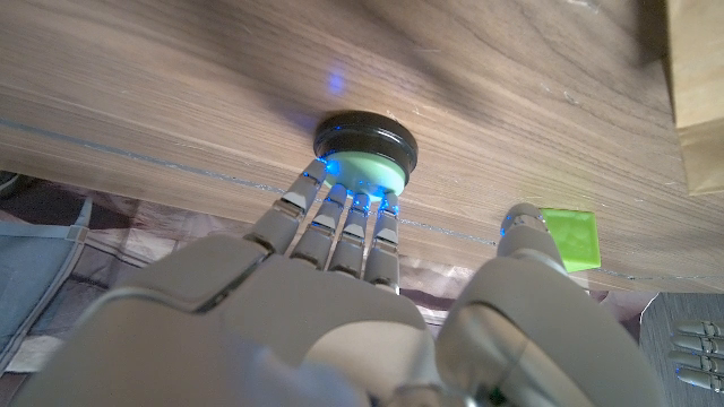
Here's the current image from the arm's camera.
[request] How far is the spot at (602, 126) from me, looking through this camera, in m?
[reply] 0.121 m
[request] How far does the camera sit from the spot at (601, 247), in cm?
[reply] 25.7 cm
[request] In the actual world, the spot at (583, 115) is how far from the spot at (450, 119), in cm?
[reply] 5.9 cm
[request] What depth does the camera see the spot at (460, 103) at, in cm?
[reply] 12.0 cm
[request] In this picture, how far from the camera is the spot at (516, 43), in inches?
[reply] 3.6 in
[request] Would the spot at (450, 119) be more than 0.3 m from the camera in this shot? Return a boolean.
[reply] false
